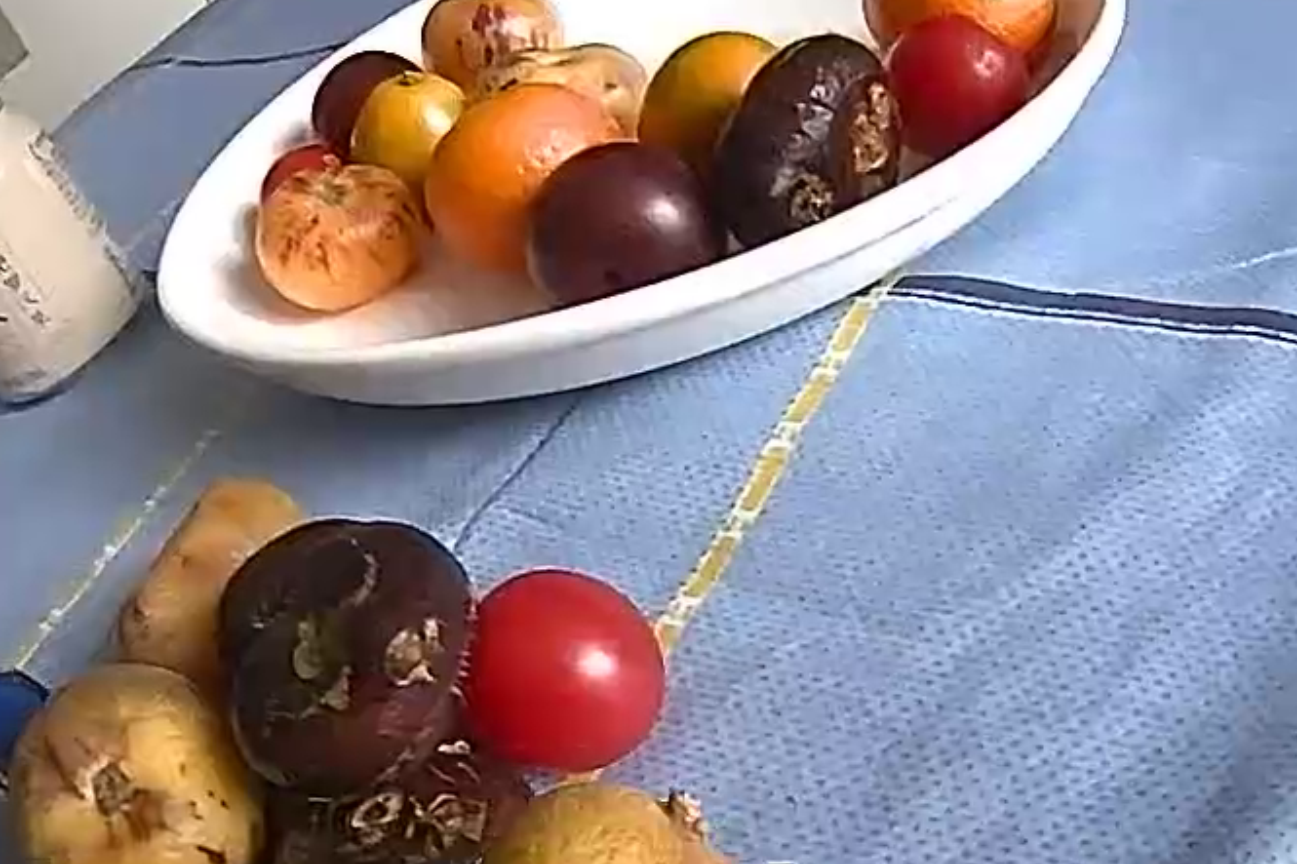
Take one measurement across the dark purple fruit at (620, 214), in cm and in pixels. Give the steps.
Real size ≈ 3.6 cm
Opposite edges: (529, 242), (703, 190)
Apparent size = √((703 - 529)² + (242 - 190)²) = 182 px
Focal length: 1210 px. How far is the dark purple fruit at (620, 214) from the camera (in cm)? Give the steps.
Distance from the camera = focal length · real size / apparent size = 1210 · 3.6 / 182 = 23.9 cm
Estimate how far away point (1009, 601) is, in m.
0.179
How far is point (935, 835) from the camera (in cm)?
16.0
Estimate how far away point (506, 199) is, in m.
0.247
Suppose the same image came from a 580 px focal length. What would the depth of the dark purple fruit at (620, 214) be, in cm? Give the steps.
Distance from the camera = focal length · real size / apparent size = 580 · 3.6 / 182 = 11.5 cm
